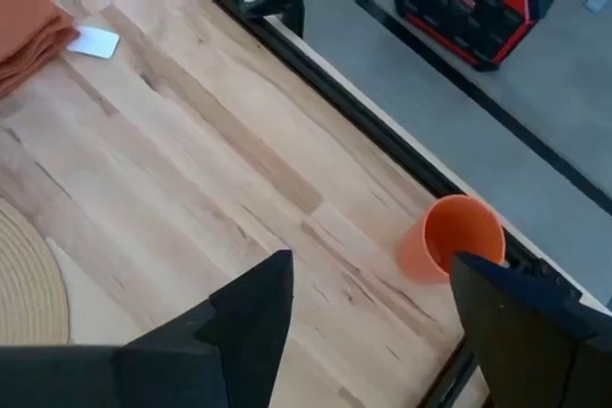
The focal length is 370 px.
How far is the small orange cup near (452, 237) from the end of the gripper fingers? Tell me briefly.
=> roughly 29.4 centimetres
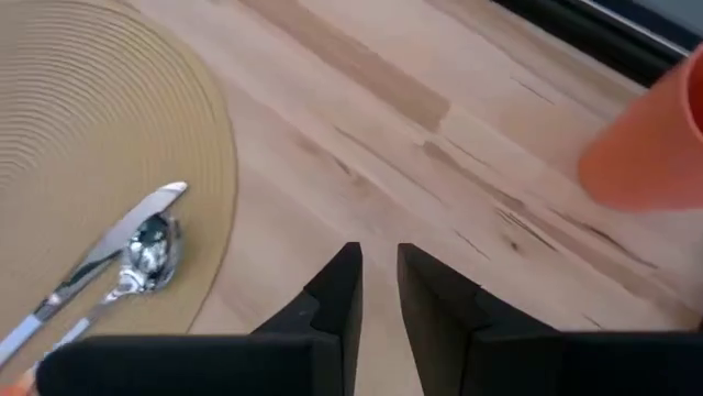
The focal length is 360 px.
How far is the knife near (95, 262) from the end of the gripper fingers? Tell me briefly.
=> roughly 23.9 centimetres
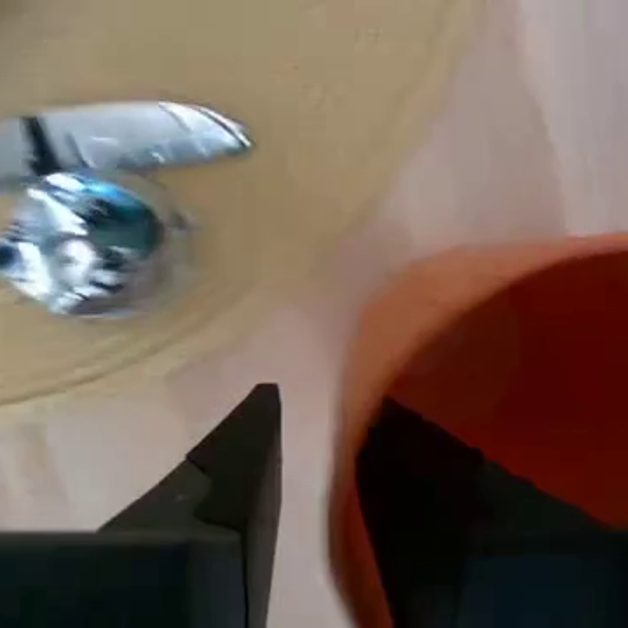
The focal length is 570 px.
How far is the tan woven placemat near (288, 105) from the end of the gripper fingers? Tell me briefly.
=> roughly 9.8 centimetres
